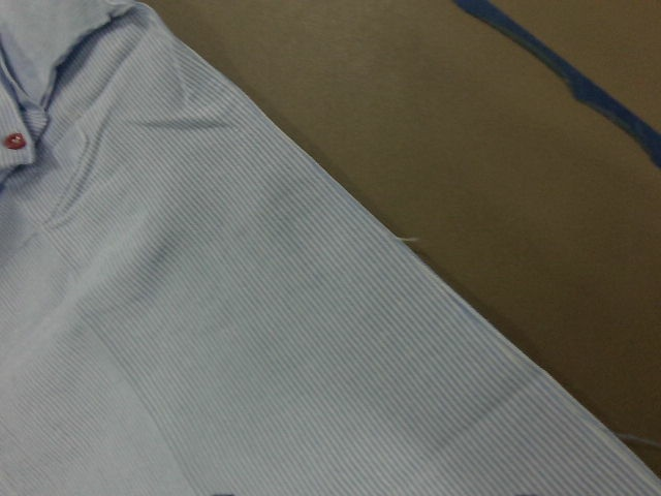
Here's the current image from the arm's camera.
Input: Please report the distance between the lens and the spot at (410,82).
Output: Looks like 0.221 m.
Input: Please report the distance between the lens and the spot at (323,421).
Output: Looks like 0.214 m.
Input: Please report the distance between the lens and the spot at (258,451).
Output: Looks like 0.222 m.
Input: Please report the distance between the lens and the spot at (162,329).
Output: Looks like 0.248 m.
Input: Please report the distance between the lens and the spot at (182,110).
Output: Looks like 0.261 m.
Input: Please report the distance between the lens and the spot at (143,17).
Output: Looks like 0.276 m.
